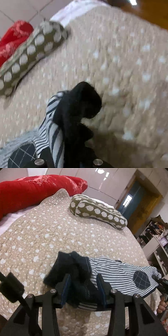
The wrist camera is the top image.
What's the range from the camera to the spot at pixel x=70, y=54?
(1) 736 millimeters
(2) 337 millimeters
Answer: (2)
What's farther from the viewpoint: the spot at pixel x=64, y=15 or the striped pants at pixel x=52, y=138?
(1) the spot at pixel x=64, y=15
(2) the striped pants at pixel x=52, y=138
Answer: (1)
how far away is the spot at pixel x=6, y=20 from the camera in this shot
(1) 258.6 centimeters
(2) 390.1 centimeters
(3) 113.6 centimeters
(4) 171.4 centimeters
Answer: (4)
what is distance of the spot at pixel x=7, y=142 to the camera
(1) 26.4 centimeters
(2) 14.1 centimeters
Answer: (1)
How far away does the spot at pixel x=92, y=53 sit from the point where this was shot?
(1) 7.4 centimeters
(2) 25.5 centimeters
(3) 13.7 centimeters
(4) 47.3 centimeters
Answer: (2)
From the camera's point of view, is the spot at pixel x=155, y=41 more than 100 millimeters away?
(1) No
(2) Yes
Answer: (2)
